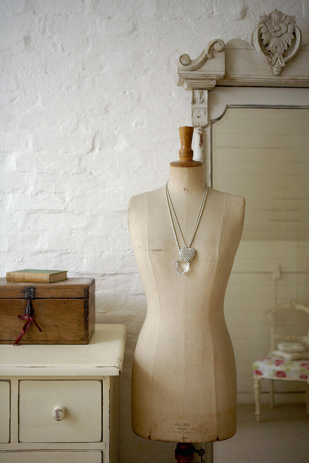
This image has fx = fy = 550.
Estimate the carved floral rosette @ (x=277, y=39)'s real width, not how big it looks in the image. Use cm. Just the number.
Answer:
16
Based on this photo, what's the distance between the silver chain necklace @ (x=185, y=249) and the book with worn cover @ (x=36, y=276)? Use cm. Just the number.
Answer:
47
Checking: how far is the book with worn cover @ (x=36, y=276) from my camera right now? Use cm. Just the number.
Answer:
164
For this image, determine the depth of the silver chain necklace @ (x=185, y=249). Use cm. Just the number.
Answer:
150
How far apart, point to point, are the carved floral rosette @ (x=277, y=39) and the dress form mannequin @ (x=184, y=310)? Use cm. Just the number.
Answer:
97
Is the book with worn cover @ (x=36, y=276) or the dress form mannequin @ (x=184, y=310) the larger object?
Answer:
dress form mannequin
